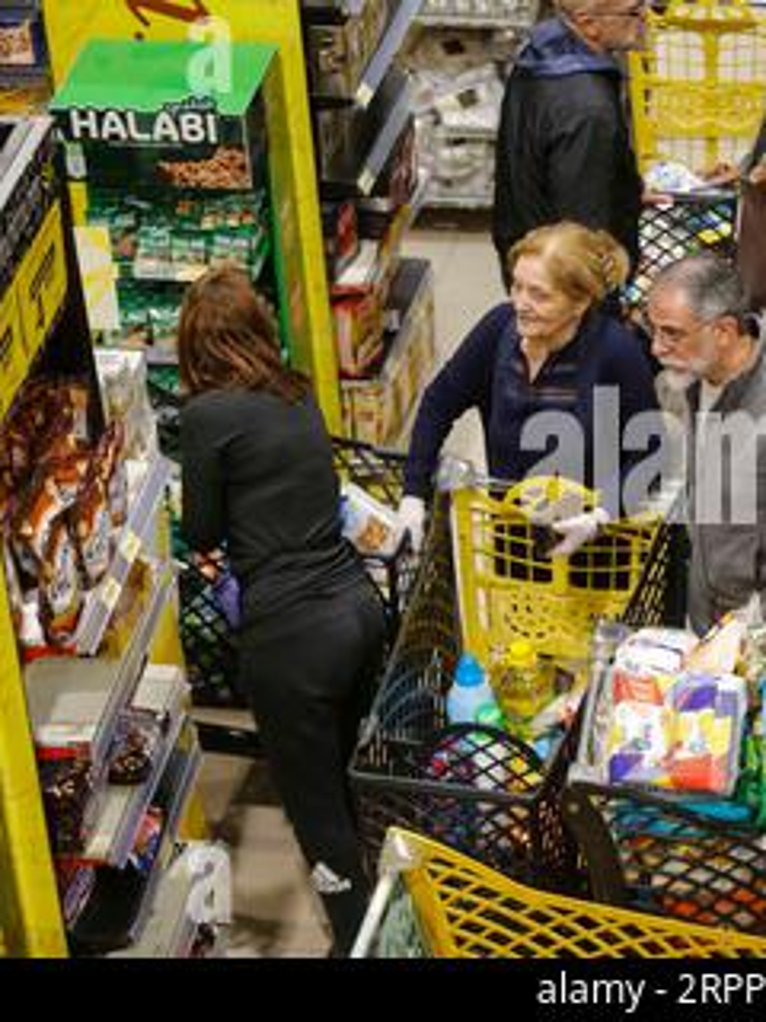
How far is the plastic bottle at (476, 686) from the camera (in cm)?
575.0
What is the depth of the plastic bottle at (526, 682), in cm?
598.8
